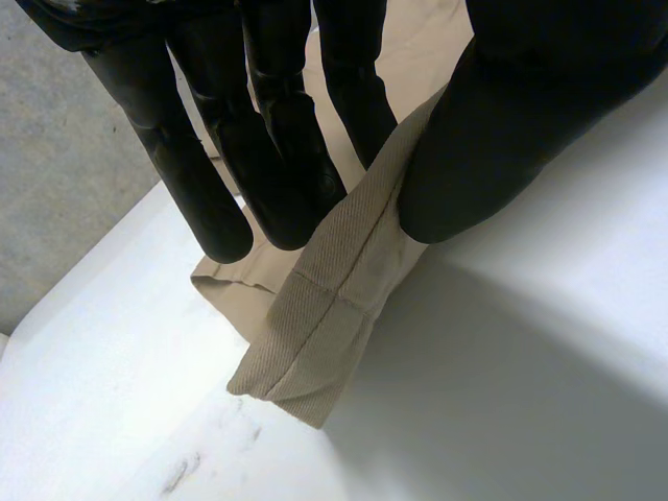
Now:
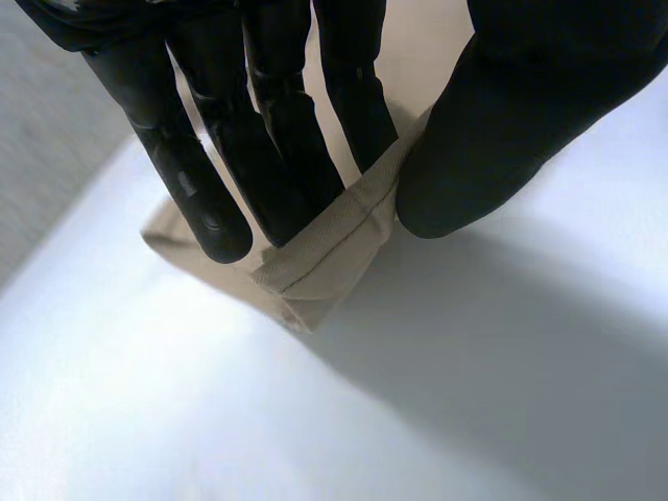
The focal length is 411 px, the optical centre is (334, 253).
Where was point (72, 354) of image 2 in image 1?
[135, 318]
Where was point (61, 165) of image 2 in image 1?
[138, 160]
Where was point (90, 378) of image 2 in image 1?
[151, 337]
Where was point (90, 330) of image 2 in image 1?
[153, 298]
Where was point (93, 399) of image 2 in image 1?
[152, 353]
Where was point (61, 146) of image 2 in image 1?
[140, 144]
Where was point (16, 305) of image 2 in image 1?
[85, 278]
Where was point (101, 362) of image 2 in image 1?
[162, 324]
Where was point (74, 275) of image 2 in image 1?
[141, 254]
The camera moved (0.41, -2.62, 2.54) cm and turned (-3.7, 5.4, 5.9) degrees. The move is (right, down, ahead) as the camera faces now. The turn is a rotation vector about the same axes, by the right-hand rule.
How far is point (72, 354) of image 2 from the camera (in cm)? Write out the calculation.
Match in image 1: (135, 318)
Lens distortion: small
Without the rotation = (135, 318) rotated by (3.7, -5.4, -5.9) degrees = (94, 317)
Parallax in y = 317 - 354 = -37 px
Pixels from centre = 317 - 253 = 64 px
Depth = (focal length * move down - pixels from centre * move ahead) / parallax = (411 * (-2.62) - 64 * 2.54) / (-37) = (-1076.82 - 162.56) / (-37) = -1239.38 / (-37) = 33.5 cm
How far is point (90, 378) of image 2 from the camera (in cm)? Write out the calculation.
Match in image 1: (151, 337)
Lens distortion: small
Without the rotation = (151, 337) rotated by (3.7, -5.4, -5.9) degrees = (114, 334)
Parallax in y = 334 - 378 = -44 px
Pixels from centre = 334 - 253 = 81 px
Depth = (focal length * move down - pixels from centre * move ahead) / parallax = (411 * (-2.62) - 81 * 2.54) / (-44) = (-1076.82 - 205.74) / (-44) = -1282.56 / (-44) = 29.1 cm
